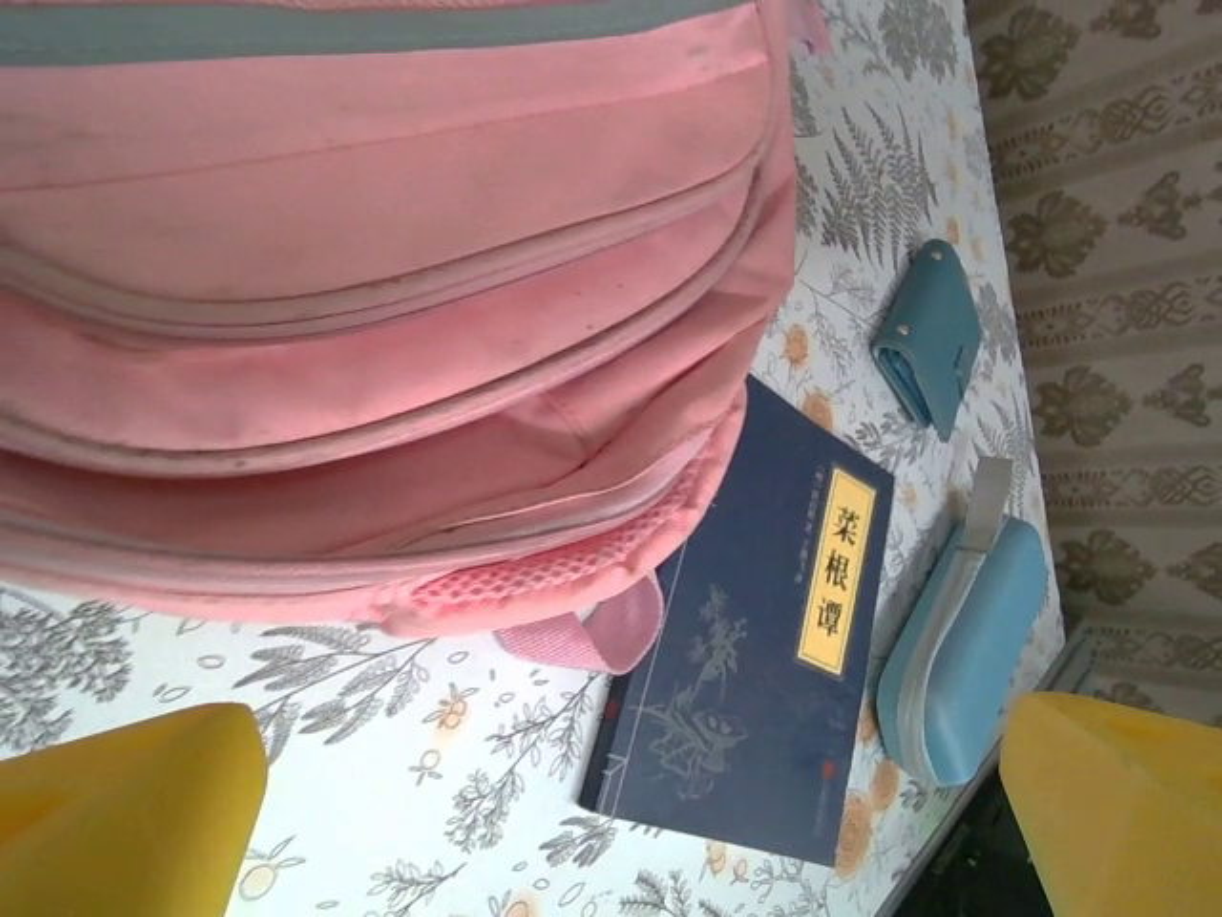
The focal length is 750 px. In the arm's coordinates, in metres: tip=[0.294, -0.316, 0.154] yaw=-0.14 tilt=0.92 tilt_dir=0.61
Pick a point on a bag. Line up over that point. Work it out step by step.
Bag: pixel (392, 295)
Going straight down, the gripper lands at: (264, 644)
Gap right in the image ≈ 0.002 m
Gap up in the image ≈ 0.077 m
Image right, in the arm's axes = (cos(yaw), sin(yaw)) = (cos(-0.14), sin(-0.14)) = (0.990, -0.140)
Image up, in the arm's axes = (-sin(yaw), cos(yaw)) = (0.140, 0.990)
Move = gap right × image right + gap up × image up = 0.002 × (0.990, -0.140) + 0.077 × (0.140, 0.990) = (0.013, 0.076) m
New position = tip + move = (0.294, -0.316) + (0.013, 0.076) = (0.307, -0.240) m
Length of the move = √(0.013² + 0.076²) = 0.077 m
Lined up to begin with (within 0.02 m)? 0.077 ≥ 0.02, so no
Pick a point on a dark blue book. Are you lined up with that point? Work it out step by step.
Dark blue book: pixel (728, 736)
Going straight down, the gripper lands at: (264, 644)
Gap right in the image ≈ 0.175 m
Gap up in the image ≈ -0.051 m
Image right, in the arm's axes = (cos(yaw), sin(yaw)) = (cos(-0.14), sin(-0.14)) = (0.990, -0.140)
Image up, in the arm's axes = (-sin(yaw), cos(yaw)) = (0.140, 0.990)
Move = gap right × image right + gap up × image up = 0.175 × (0.990, -0.140) + (-0.051) × (0.140, 0.990) = (0.166, -0.075) m
New position = tip + move = (0.294, -0.316) + (0.166, -0.075) = (0.460, -0.391) m
Length of the move = √(0.166² + (-0.075)²) = 0.182 m
Lined up (within 0.02 m)? 0.182 ≥ 0.02, so no
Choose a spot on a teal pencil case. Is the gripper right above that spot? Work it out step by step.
Teal pencil case: pixel (944, 686)
Going straight down, the gripper lands at: (264, 644)
Gap right in the image ≈ 0.312 m
Gap up in the image ≈ -0.047 m
Image right, in the arm's axes = (cos(yaw), sin(yaw)) = (cos(-0.14), sin(-0.14)) = (0.990, -0.140)
Image up, in the arm's axes = (-sin(yaw), cos(yaw)) = (0.140, 0.990)
Move = gap right × image right + gap up × image up = 0.312 × (0.990, -0.140) + (-0.047) × (0.140, 0.990) = (0.302, -0.090) m
New position = tip + move = (0.294, -0.316) + (0.302, -0.090) = (0.596, -0.406) m
Length of the move = √(0.302² + (-0.090)²) = 0.315 m
Lined up (within 0.02 m)? 0.315 ≥ 0.02, so no
